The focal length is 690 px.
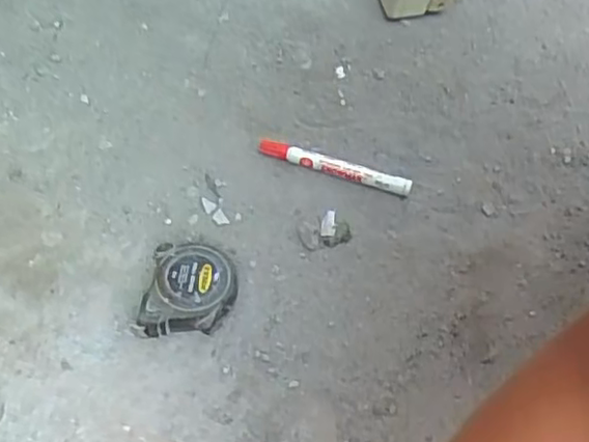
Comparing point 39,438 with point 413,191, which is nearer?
point 39,438

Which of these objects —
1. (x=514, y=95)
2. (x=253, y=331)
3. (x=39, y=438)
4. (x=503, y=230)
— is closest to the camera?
(x=39, y=438)

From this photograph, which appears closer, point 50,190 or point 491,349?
point 491,349

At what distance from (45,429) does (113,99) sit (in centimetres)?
33.2

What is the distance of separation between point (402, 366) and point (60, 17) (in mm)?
519

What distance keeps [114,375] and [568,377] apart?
0.384 meters

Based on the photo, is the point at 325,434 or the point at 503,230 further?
the point at 503,230

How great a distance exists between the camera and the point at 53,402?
21.32 inches

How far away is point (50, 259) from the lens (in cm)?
60.7

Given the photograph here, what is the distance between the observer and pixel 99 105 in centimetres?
70.0

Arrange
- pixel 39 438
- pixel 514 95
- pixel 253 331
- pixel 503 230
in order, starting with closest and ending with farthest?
pixel 39 438, pixel 253 331, pixel 503 230, pixel 514 95

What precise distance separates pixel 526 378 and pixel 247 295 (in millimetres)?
340

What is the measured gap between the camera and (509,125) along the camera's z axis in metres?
0.696

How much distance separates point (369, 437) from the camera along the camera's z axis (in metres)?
0.542

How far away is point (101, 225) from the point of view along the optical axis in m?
0.627

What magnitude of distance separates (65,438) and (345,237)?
287 millimetres

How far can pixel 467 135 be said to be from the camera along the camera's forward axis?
27.29 inches

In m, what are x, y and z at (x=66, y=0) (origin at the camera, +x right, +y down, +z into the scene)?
(-0.251, -0.243, 0.766)

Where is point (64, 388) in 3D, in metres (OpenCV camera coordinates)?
(-0.181, 0.132, 0.548)

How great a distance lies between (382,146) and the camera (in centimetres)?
68.4

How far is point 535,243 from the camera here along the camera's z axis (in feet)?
2.084

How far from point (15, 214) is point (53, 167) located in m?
0.060

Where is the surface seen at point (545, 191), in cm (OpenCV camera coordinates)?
(24.2, -2.8, 66.4)
